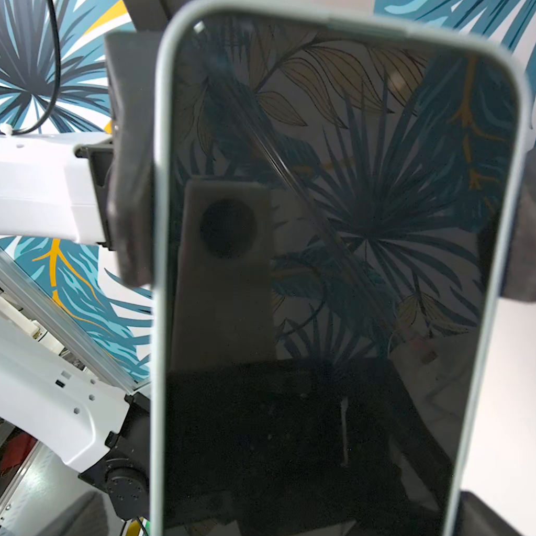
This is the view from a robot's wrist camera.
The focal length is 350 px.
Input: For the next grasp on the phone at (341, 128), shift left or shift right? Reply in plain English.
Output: Horizontally, the phone at (341, 128) is offset from the gripper to the right.
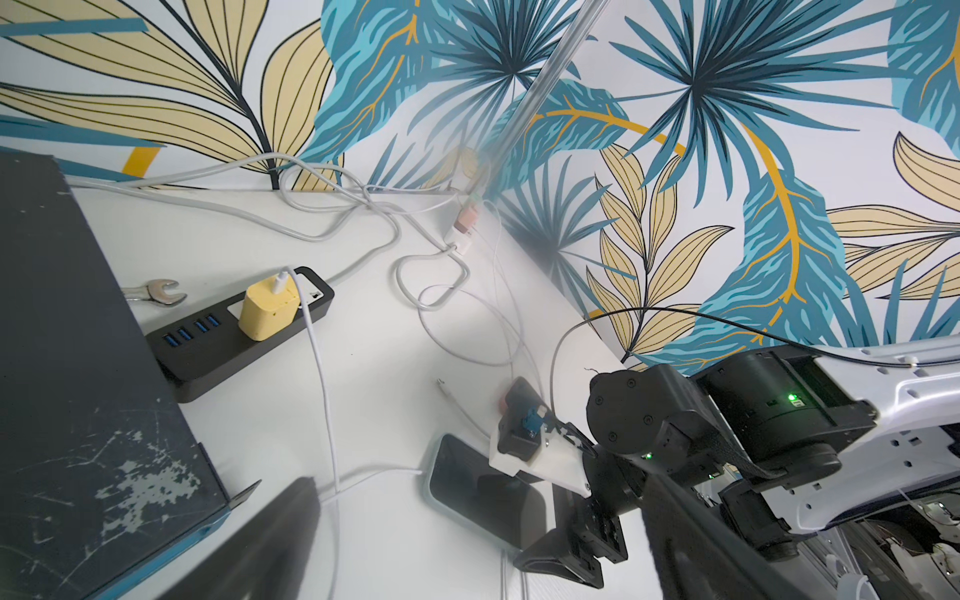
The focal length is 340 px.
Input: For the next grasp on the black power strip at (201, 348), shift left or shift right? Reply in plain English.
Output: Horizontally, the black power strip at (201, 348) is offset from the gripper to the left.
